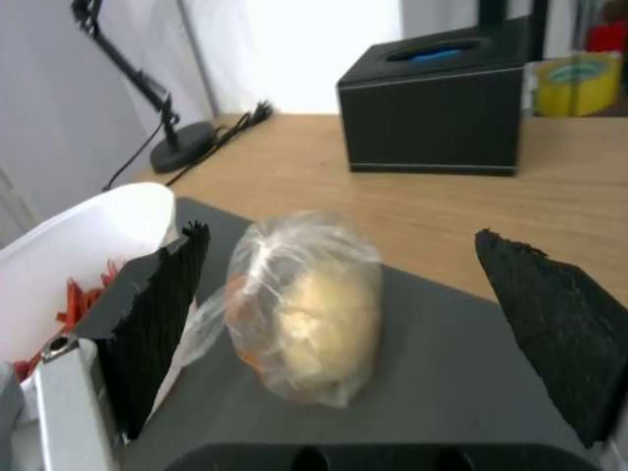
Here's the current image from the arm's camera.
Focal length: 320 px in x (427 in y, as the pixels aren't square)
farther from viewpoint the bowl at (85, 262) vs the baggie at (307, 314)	bowl
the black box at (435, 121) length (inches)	8
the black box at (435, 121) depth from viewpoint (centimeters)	35
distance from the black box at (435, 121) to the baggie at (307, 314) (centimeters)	23
